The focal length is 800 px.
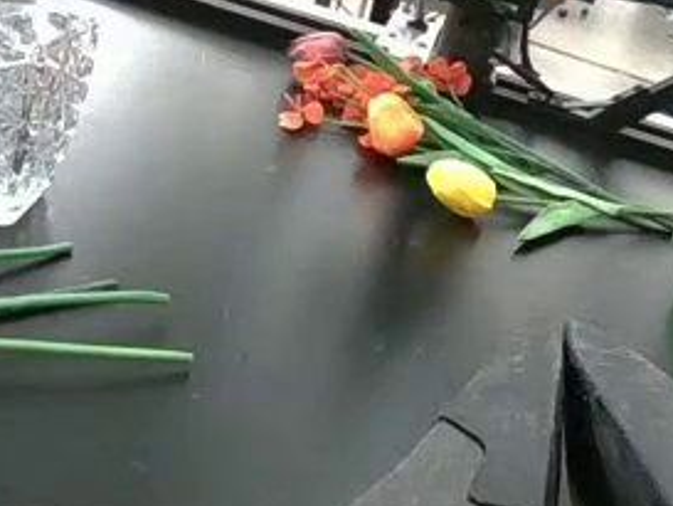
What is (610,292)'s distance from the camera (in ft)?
1.56

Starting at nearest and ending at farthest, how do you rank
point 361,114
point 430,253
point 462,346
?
point 462,346 → point 430,253 → point 361,114

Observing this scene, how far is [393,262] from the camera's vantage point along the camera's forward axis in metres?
0.45

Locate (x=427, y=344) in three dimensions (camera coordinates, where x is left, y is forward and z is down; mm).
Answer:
(-46, 393, 45)

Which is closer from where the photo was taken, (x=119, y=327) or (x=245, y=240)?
(x=119, y=327)

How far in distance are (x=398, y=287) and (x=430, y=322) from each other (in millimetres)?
31

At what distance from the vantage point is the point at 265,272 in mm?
419

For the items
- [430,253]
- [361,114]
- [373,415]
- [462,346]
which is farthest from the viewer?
[361,114]

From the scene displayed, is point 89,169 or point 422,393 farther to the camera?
point 89,169

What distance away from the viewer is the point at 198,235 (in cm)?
43.4

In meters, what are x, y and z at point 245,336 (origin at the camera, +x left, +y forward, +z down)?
(0.038, 0.371, 0.037)

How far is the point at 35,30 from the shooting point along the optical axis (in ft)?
1.18

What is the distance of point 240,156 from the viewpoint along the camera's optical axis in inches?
20.62

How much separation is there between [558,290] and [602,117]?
303 millimetres

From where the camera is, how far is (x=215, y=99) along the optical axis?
1.952ft

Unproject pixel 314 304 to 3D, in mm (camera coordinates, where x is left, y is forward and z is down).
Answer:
(9, 401, 25)

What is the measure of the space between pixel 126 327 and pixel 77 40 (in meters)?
0.13

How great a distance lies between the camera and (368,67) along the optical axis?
641mm

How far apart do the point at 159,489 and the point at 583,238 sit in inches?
13.59

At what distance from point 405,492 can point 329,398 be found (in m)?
0.29

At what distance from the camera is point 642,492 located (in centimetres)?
6.5

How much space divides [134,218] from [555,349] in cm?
36.8
